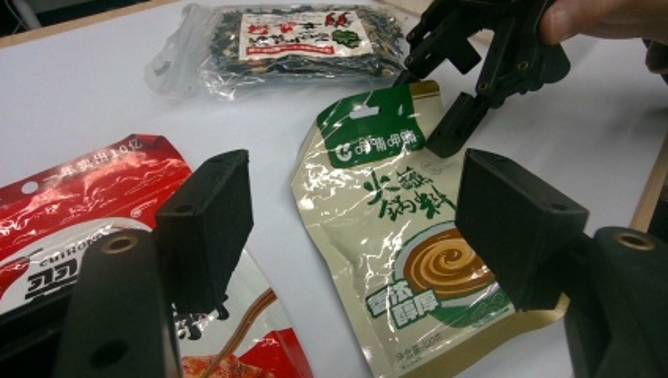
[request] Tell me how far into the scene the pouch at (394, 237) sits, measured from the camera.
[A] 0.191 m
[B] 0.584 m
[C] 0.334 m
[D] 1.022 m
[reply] [A] 0.191 m
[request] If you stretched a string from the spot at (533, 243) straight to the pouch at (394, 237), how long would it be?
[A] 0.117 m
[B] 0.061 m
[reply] [A] 0.117 m
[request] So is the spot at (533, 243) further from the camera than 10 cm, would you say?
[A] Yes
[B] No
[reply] [B] No
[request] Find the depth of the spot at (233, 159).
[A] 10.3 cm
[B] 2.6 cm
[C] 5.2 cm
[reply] [A] 10.3 cm
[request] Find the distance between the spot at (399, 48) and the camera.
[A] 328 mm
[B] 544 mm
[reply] [A] 328 mm
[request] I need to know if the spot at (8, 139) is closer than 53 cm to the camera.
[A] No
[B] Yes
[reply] [B] Yes
